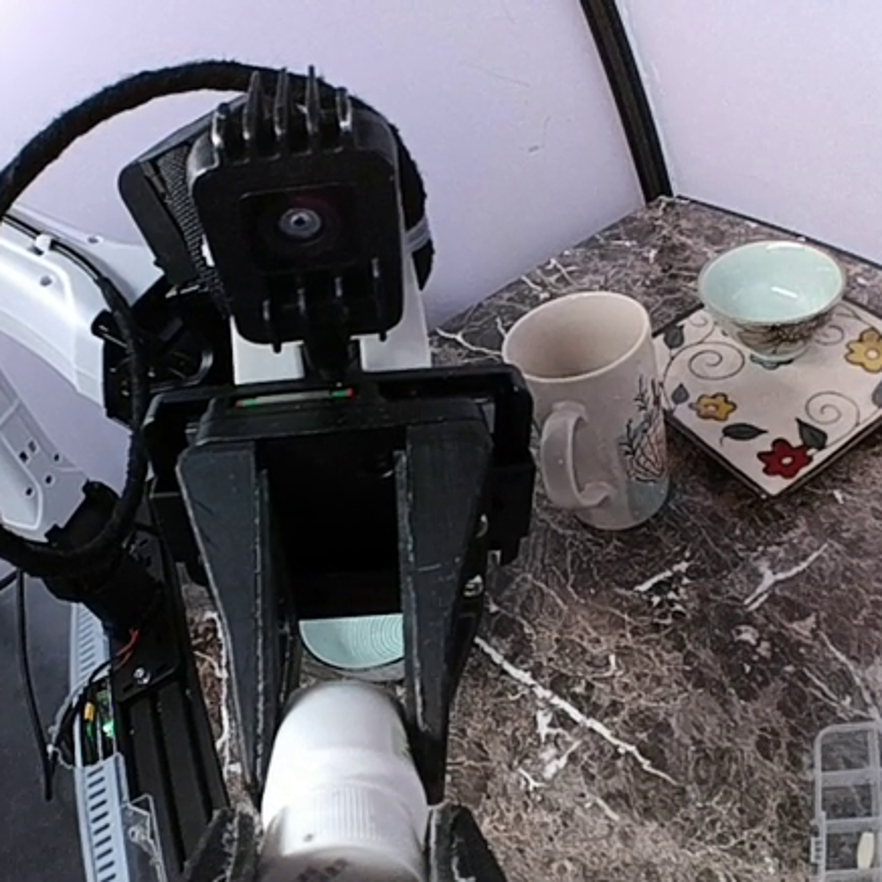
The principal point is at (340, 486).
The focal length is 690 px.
What is the position of the round white bottle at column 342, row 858 expressed in the camera frame? Axes: x right, y down, z forward. Answer in centimeters.
(0.0, 4.6, 7.8)
With x right, y down, z forward as the camera axes, give the position of the mug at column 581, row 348 relative to the gripper's fingertips in centimeters.
(15.6, -14.1, 33.0)
